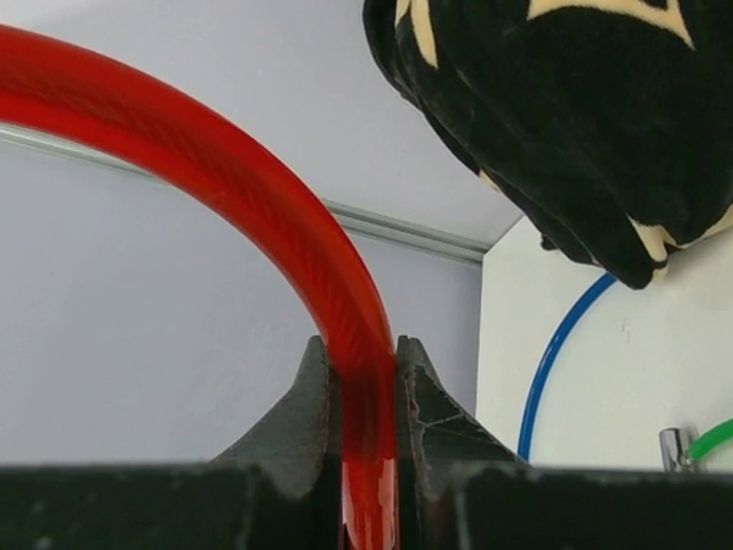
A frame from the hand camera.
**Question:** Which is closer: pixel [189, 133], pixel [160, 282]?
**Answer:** pixel [189, 133]

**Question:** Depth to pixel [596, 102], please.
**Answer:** about 40.9 cm

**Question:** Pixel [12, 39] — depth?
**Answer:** about 8.7 cm

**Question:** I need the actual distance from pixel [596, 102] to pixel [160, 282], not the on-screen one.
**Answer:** about 63.3 cm

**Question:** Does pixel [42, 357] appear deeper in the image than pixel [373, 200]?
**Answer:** no

